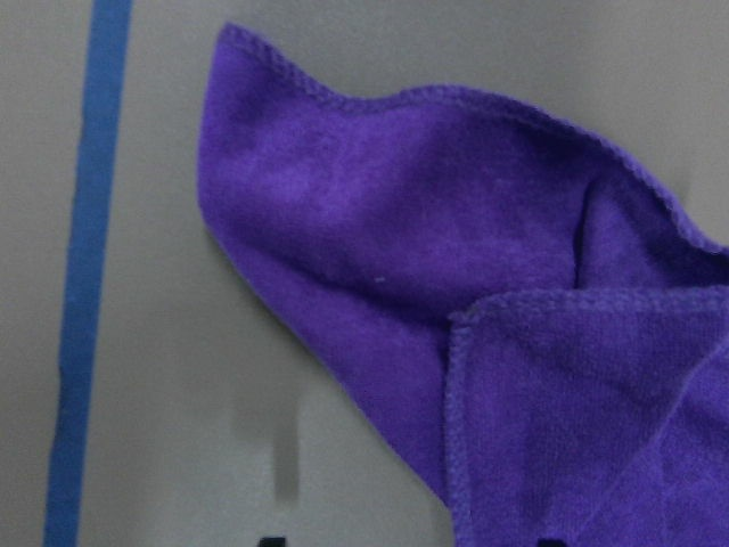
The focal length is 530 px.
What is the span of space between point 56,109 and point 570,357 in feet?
0.509

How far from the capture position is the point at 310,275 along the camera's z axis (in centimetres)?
14.3

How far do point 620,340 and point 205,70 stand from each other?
0.438 feet

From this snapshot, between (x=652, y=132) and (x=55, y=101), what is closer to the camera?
(x=55, y=101)

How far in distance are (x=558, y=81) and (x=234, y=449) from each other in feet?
0.492

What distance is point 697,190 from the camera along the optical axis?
0.168 meters

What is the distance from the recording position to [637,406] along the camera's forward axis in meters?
0.146

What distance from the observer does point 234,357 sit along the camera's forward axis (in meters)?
0.160

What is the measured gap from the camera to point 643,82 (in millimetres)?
160

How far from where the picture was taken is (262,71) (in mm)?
136

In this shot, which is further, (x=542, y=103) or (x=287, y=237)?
(x=542, y=103)

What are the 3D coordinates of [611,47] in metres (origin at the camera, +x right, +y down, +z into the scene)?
(0.073, -0.067, 0.157)

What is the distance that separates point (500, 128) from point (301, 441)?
11.1 centimetres

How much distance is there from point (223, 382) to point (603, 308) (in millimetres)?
110

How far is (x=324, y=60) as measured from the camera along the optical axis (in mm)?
149

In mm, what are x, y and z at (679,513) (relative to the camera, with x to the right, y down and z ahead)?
(103, 80, 172)

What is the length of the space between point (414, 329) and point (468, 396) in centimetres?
2.5

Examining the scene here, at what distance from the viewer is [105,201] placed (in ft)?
0.487

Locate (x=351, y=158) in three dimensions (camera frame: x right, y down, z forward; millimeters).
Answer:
(-4, -29, 138)

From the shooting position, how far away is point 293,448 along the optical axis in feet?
0.548
